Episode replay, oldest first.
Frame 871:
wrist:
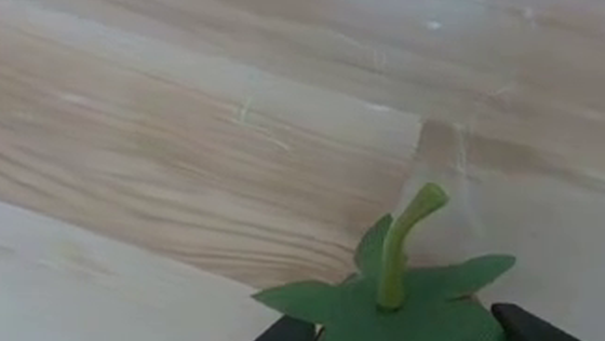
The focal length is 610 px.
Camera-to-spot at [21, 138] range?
5.4 inches
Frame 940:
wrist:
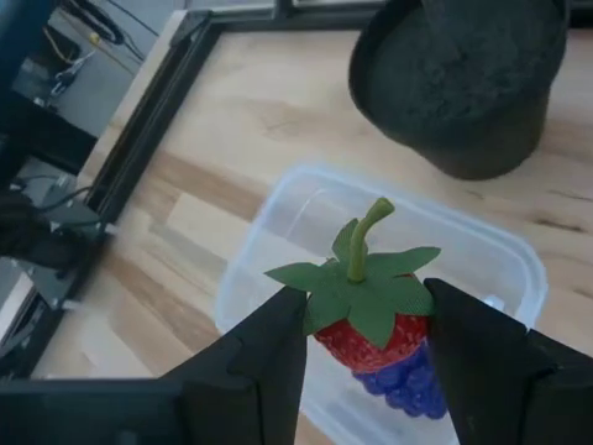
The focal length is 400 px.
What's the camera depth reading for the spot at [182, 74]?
22.1 inches
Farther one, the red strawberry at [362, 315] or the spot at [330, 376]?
the spot at [330, 376]
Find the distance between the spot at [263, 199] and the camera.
15.7 inches
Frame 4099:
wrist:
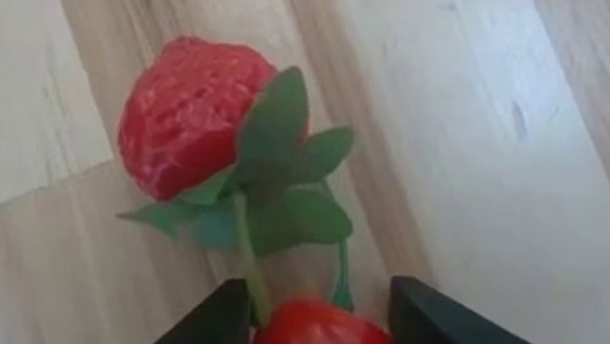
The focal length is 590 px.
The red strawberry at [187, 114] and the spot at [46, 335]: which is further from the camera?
the spot at [46, 335]
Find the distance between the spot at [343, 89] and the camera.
4.6 inches
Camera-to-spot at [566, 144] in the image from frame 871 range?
4.4 inches
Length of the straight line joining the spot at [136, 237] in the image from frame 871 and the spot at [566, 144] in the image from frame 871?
3.5 inches
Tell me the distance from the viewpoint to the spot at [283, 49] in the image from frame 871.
4.8 inches
